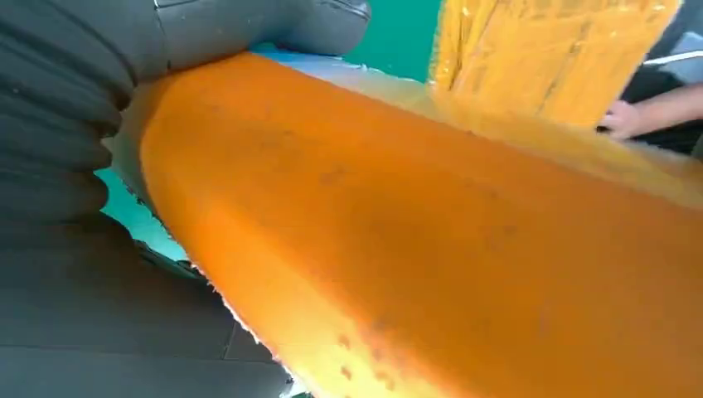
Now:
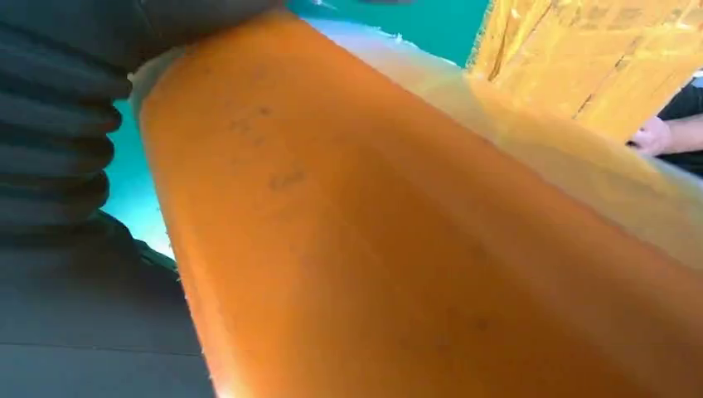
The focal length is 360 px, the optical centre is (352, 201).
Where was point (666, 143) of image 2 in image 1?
[636, 125]
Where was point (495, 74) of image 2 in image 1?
[458, 69]
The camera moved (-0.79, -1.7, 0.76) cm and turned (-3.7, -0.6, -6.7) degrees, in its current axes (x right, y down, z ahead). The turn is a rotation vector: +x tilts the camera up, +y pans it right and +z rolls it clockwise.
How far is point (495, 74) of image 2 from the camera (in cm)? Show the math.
Same point in image 1: (458, 69)
Lens distortion: small
With the camera's turn undone = (458, 69) rotated by (3.7, 0.6, 6.7) degrees = (481, 56)
Shift in y = 56 − 74 = -18 px
Pixels from centre = 56 − 201 = -145 px
Depth = (focal length × move down − pixels from centre × move ahead) / shift = (360 × (-1.7) − (-145) × 0.76) / (-18) = (-612 − (-110.2)) / (-18) = -501.8 / (-18) = 27.9 cm
